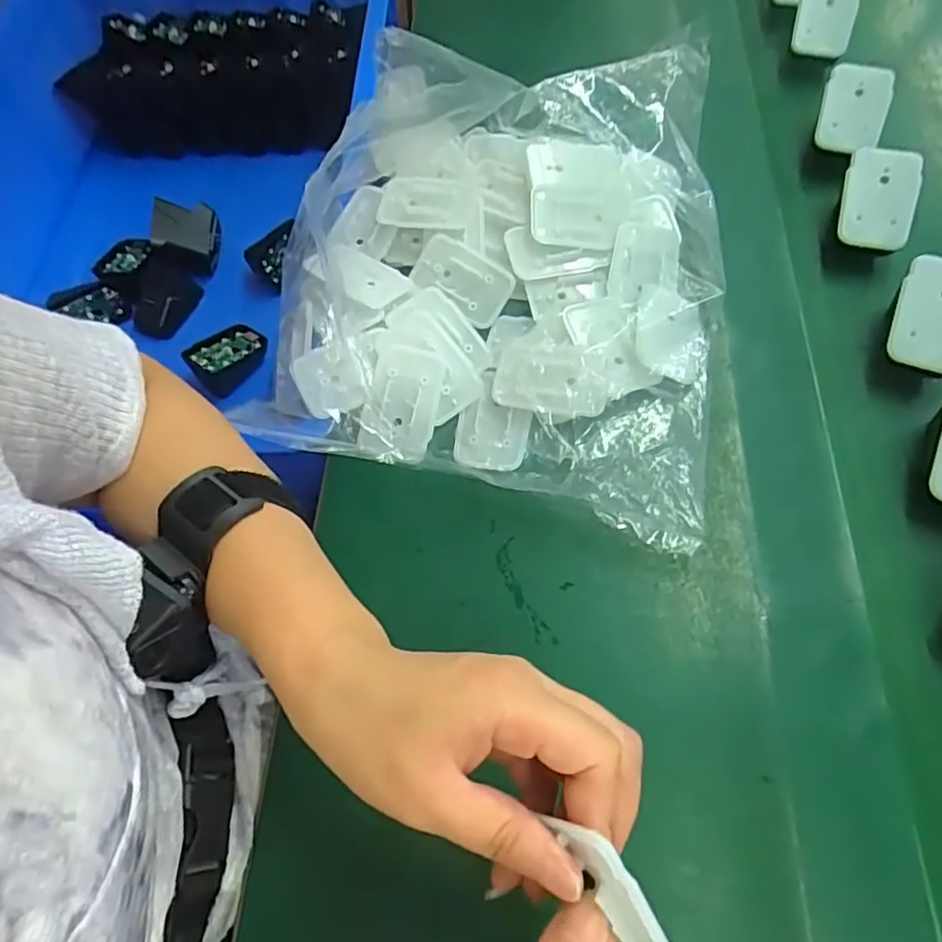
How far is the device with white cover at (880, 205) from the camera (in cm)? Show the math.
Opposite edges: (889, 149), (872, 250)
Actual size ~ 6.6 cm
Size in the image = sqrt((889 - 872)**2 + (250 - 149)**2) = 102 px
Focal length ~ 600 px
Distance from the camera = focal length * actual size / size in the image = 600 * 6.6 / 102 = 38.8 cm
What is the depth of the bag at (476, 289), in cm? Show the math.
Opposite edges: (688, 33), (688, 552)
Actual size ~ 31.6 cm
Size in the image = 552 - 33 = 519 px
Distance from the camera = focal length * actual size / size in the image = 600 * 31.6 / 519 = 36.5 cm
